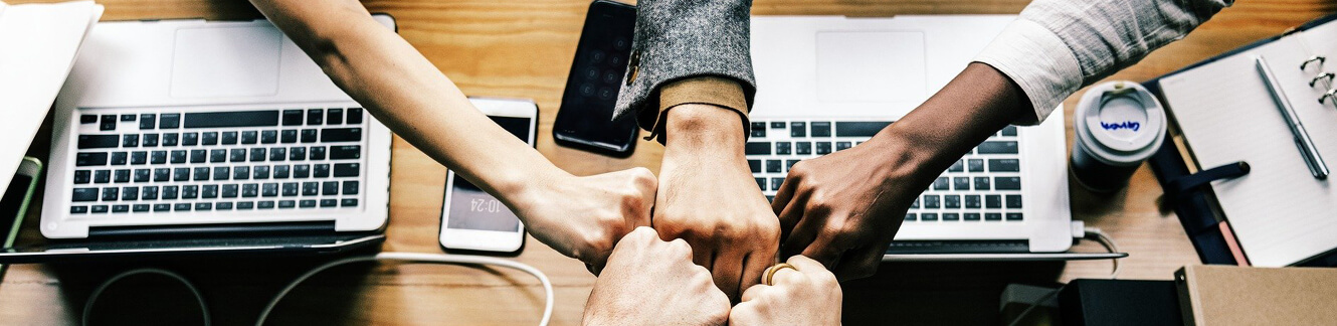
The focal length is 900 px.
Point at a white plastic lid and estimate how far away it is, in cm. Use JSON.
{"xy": [1119, 122], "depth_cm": 79.2}
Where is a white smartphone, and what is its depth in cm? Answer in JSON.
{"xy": [479, 206], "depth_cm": 86.4}
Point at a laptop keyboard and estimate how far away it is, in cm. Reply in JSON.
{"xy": [217, 161], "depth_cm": 85.0}
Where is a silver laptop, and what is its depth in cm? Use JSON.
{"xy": [209, 139], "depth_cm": 85.3}
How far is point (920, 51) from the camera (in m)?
0.856
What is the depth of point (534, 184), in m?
0.727
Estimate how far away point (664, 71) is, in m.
0.748
